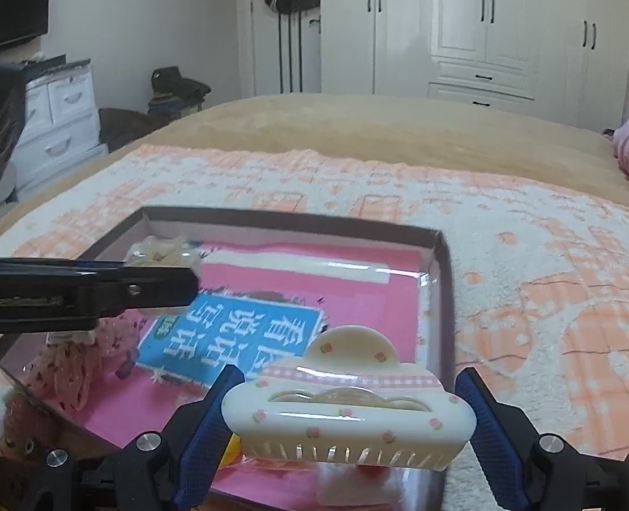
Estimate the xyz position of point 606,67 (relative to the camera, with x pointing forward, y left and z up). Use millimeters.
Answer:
(1584, -2065, 1473)

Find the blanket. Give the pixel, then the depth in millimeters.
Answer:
(608, 365), 169 millimeters

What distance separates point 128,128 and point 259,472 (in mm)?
1769

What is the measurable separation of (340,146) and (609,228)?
0.480m

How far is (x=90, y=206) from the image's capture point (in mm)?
458

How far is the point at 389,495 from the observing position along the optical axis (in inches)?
4.95

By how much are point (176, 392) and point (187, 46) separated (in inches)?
113.33

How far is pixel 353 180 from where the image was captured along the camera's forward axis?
44.1 centimetres

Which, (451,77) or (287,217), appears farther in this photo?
(451,77)

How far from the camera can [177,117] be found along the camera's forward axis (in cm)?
206.1

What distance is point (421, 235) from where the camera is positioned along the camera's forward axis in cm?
27.2

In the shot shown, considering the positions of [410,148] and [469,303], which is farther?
[410,148]

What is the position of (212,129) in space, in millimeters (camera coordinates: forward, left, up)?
(862, 276, 339)

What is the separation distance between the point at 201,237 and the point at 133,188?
26.6 cm

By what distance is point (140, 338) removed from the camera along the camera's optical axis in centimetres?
22.7

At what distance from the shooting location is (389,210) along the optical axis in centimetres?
36.6

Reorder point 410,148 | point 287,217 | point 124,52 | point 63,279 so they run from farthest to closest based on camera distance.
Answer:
point 124,52 → point 410,148 → point 287,217 → point 63,279

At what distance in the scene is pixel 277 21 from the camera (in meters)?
2.707
